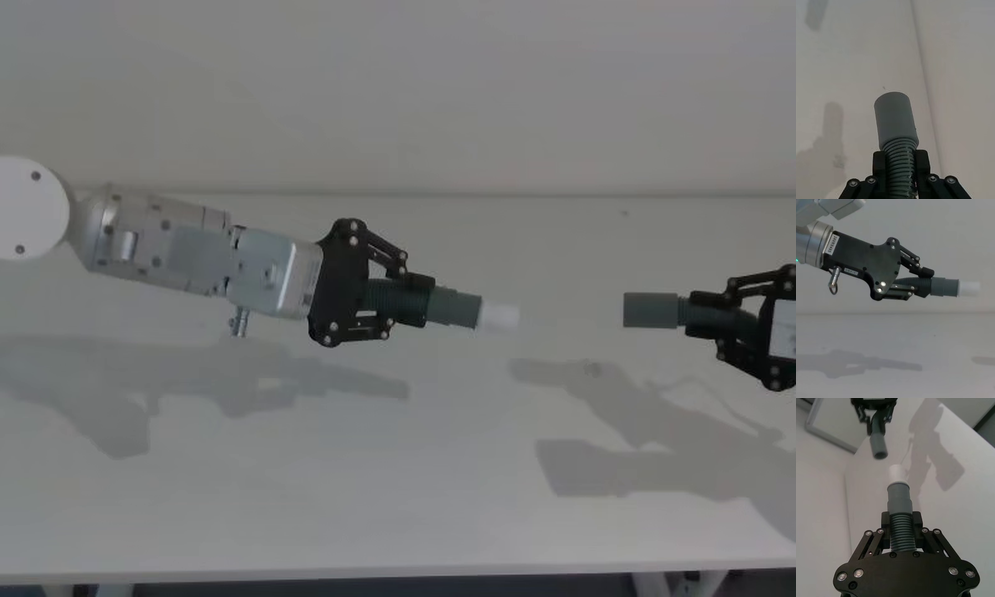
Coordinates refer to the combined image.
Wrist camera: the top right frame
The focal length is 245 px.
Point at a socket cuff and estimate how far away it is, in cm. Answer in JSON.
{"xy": [895, 116], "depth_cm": 16.9}
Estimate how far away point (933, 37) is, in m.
0.563
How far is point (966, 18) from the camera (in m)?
0.530
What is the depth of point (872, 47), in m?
0.383
